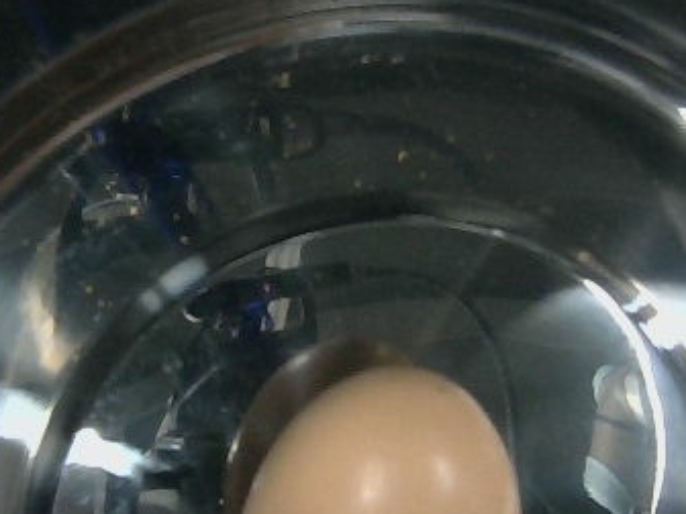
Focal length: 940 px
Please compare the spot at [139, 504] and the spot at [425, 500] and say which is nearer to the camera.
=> the spot at [425, 500]
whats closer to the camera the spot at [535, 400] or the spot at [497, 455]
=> the spot at [497, 455]
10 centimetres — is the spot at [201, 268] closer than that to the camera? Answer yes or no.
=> no
